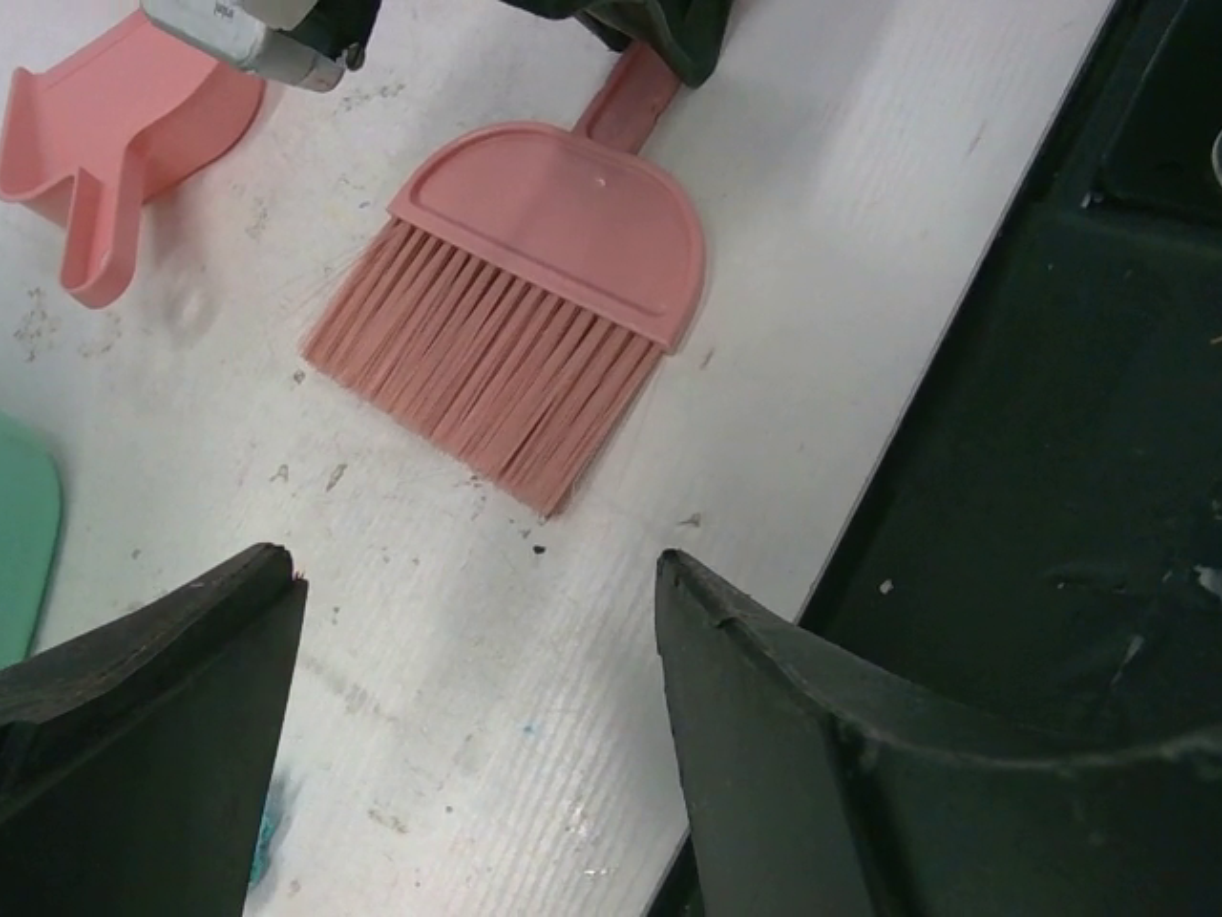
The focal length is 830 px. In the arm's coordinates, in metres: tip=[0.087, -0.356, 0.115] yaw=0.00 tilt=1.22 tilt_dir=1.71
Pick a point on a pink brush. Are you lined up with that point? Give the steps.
Pink brush: at (506, 316)
Where the gripper would land if lowered vertically: (609, 629)
Gap right in the picture ≈ -0.031 m
Gap up in the picture ≈ 0.106 m
Picture right, in the arm's axes = (cos(yaw), sin(yaw)) = (cos(0.00), sin(0.00)) = (1.000, 0.000)
Picture up, in the arm's axes = (-sin(yaw), cos(yaw)) = (0.000, 1.000)
Move = gap right × picture right + gap up × picture up = -0.031 × (1.000, 0.000) + 0.106 × (0.000, 1.000) = (-0.031, 0.106) m
New position = tip + move = (0.087, -0.356) + (-0.031, 0.106) = (0.056, -0.250) m
Distance to move = √((-0.031)² + 0.106²) = 0.110 m
Lined up (within 0.02 m)? 0.110 ≥ 0.02, so no
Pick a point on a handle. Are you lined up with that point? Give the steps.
Handle: at (619, 119)
Where the gripper would land if lowered vertically: (609, 629)
Gap right in the picture ≈ 0.012 m
Gap up in the picture ≈ 0.168 m
Picture right, in the arm's axes = (cos(yaw), sin(yaw)) = (cos(0.00), sin(0.00)) = (1.000, 0.000)
Picture up, in the arm's axes = (-sin(yaw), cos(yaw)) = (0.000, 1.000)
Move = gap right × picture right + gap up × picture up = 0.012 × (1.000, 0.000) + 0.168 × (0.000, 1.000) = (0.012, 0.168) m
New position = tip + move = (0.087, -0.356) + (0.012, 0.168) = (0.099, -0.188) m
Distance to move = √(0.012² + 0.168²) = 0.168 m
Lined up (within 0.02 m)? 0.168 ≥ 0.02, so no
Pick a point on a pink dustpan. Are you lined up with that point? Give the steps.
Pink dustpan: at (79, 106)
Where the gripper would land if lowered vertically: (609, 629)
Gap right in the picture ≈ -0.258 m
Gap up in the picture ≈ 0.263 m
Picture right, in the arm's axes = (cos(yaw), sin(yaw)) = (cos(0.00), sin(0.00)) = (1.000, 0.000)
Picture up, in the arm's axes = (-sin(yaw), cos(yaw)) = (0.000, 1.000)
Move = gap right × picture right + gap up × picture up = -0.258 × (1.000, 0.000) + 0.263 × (0.000, 1.000) = (-0.258, 0.263) m
New position = tip + move = (0.087, -0.356) + (-0.258, 0.263) = (-0.171, -0.093) m
Distance to move = √((-0.258)² + 0.263²) = 0.368 m
Lined up (within 0.02 m)? 0.368 ≥ 0.02, so no
